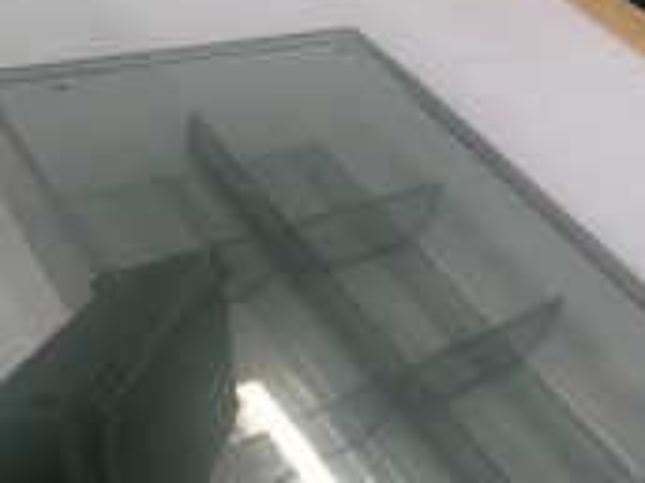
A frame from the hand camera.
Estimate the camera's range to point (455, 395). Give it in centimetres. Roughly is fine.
~23 cm
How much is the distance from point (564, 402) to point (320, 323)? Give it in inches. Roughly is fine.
~3 in
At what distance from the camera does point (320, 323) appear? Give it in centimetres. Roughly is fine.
~24 cm
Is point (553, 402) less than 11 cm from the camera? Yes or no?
no
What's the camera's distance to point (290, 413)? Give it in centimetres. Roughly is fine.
~22 cm
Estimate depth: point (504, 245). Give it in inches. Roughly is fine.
~10 in
